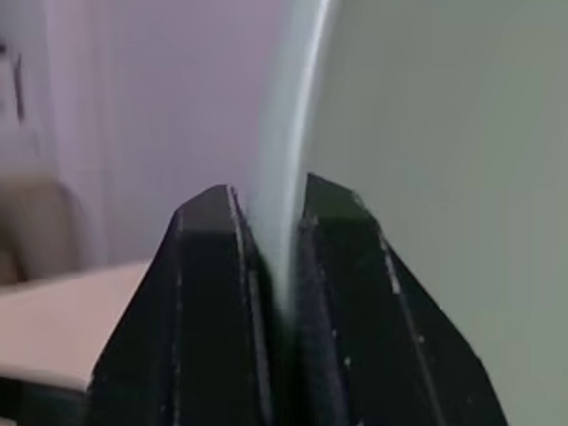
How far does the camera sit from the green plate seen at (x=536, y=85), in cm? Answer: 14.9 cm or so.
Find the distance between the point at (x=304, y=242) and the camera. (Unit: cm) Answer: About 7.6 cm.
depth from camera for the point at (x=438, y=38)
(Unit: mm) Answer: The point at (x=438, y=38) sits about 126 mm away.
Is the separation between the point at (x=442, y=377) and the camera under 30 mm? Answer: No
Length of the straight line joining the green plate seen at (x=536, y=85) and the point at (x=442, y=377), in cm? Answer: Around 9.7 cm, point to point.
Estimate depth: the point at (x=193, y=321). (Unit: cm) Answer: I'd say 6.7 cm.
